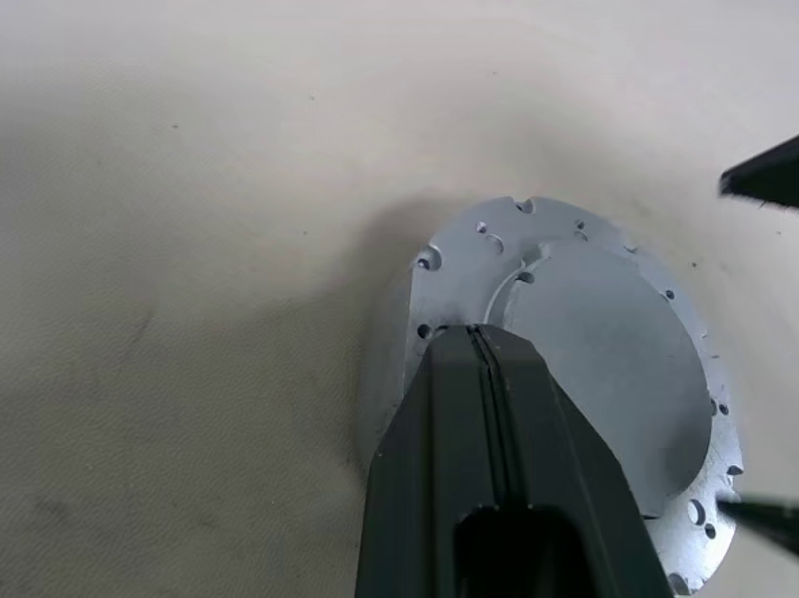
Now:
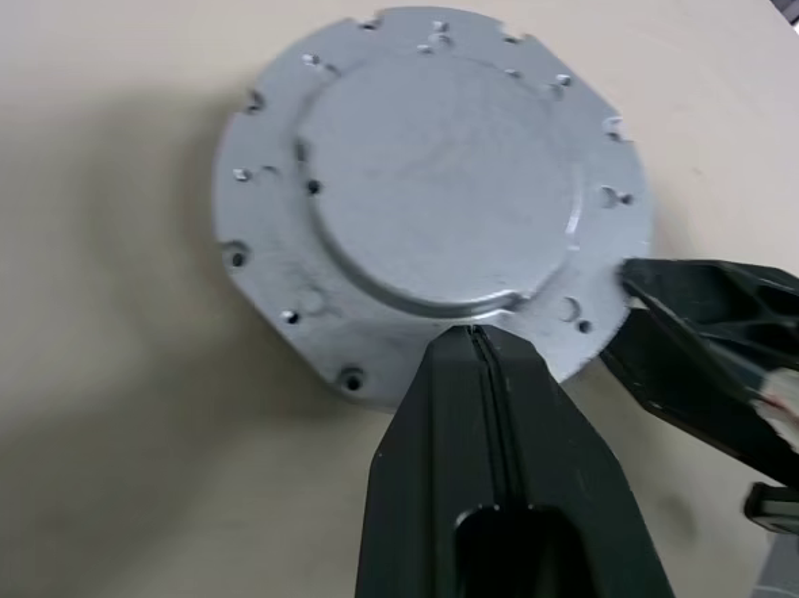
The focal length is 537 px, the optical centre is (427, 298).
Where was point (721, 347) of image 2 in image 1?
moved
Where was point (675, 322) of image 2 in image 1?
moved
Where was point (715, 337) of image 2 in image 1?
moved
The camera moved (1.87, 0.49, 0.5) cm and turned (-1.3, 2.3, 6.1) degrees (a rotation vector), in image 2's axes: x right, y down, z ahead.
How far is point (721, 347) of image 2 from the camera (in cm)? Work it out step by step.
In image 1: it moved, so can't triangulate
Depth ≈ 10.9 cm
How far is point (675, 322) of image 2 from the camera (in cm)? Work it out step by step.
In image 1: it moved, so can't triangulate
Depth ≈ 11.3 cm
